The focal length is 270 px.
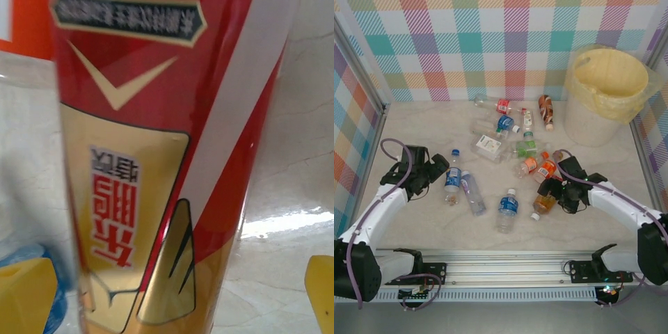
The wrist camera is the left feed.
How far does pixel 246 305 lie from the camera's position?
146 mm

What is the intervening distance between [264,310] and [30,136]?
171 mm

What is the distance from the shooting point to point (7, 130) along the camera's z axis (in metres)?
0.18

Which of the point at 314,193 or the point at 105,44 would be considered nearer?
the point at 105,44

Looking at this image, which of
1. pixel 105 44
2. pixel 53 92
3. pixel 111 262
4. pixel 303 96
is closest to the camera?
pixel 105 44

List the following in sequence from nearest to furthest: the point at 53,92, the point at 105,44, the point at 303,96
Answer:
the point at 105,44 → the point at 303,96 → the point at 53,92

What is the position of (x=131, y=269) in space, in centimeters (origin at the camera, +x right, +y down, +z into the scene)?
(-1.1, 3.1, 8.2)

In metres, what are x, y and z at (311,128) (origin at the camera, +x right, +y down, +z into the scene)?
(0.058, -0.015, 0.107)

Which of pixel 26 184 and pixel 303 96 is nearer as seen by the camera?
pixel 303 96

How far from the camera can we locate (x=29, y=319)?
8.0 cm

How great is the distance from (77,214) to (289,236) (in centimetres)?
9.6

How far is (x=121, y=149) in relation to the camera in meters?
0.07

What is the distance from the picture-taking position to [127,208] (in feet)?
0.24

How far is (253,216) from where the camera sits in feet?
0.42

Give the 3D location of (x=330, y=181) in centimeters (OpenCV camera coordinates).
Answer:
(6.8, 0.6, 11.1)

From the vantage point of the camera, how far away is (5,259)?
6.88 inches

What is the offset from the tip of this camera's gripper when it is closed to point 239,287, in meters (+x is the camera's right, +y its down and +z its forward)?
(0.035, 0.029, 0.052)

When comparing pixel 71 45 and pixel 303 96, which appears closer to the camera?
pixel 71 45

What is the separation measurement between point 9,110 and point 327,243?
0.634 feet

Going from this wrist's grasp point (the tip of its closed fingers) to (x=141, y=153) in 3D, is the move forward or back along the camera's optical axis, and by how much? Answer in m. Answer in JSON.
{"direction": "back", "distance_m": 0.025}

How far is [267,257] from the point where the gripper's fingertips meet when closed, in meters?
0.06

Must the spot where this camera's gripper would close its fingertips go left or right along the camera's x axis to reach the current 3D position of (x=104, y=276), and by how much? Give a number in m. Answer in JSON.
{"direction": "left", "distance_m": 0.024}

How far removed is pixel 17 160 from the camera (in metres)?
0.19

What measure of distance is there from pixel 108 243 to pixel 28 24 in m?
0.07

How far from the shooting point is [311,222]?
119 millimetres

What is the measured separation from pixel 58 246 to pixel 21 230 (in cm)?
3.7

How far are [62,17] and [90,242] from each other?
0.06 m
